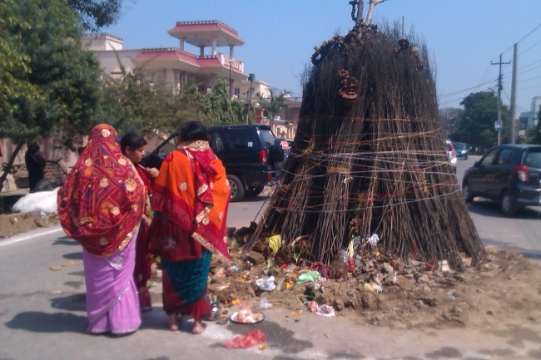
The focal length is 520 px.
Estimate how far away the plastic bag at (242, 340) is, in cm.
436.3
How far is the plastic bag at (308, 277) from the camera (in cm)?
559.0
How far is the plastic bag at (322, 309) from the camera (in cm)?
500.8
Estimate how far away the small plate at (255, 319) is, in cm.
480.5
